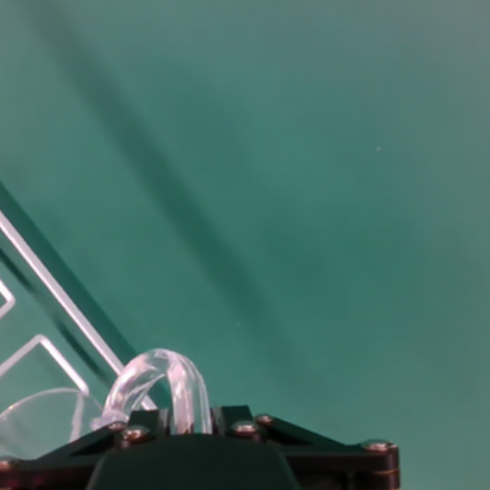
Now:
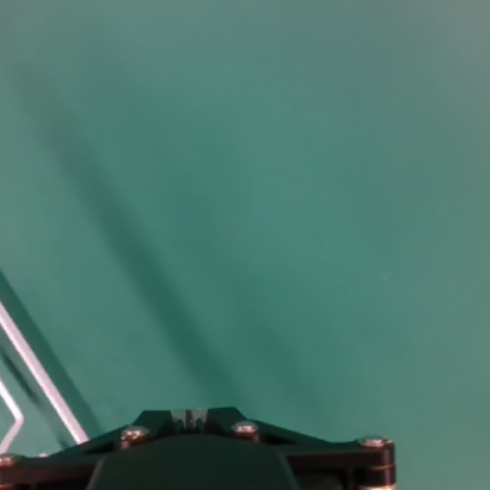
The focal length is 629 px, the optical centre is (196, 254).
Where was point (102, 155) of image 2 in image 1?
[71, 14]
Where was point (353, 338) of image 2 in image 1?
[348, 193]
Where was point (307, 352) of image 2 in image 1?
[301, 212]
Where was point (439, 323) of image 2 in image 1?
[435, 170]
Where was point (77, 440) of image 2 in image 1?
[69, 321]
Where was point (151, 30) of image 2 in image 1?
out of view
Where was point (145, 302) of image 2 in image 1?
[129, 170]
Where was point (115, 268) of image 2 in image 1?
[94, 137]
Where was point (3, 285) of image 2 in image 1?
out of view
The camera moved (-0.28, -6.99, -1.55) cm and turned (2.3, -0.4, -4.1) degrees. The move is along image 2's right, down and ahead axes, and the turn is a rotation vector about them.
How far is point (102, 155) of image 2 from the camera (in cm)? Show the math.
In image 1: (71, 14)
Lens distortion: small
With the camera's turn undone = (71, 14) rotated by (-2.3, 0.4, 4.1) degrees = (94, 35)
Shift in y = 35 − 155 = -120 px
Pixels from centre = 35 − 254 = -219 px
Depth = (focal length × move down − pixels from centre × move ahead) / shift = (629 × (-6.99) − (-219) × (-1.55)) / (-120) = (-4396.71 − 339.45) / (-120) = -4736.16 / (-120) = 39.5 cm
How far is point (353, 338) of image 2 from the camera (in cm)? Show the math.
In image 1: (348, 193)
Lens distortion: small
With the camera's turn undone = (348, 193) rotated by (-2.3, 0.4, 4.1) degrees = (355, 229)
Shift in y = 229 − 338 = -109 px
Pixels from centre = 229 − 254 = -25 px
Depth = (focal length × move down − pixels from centre × move ahead) / shift = (629 × (-6.99) − (-25) × (-1.55)) / (-109) = (-4396.71 − 38.75) / (-109) = -4435.46 / (-109) = 40.7 cm
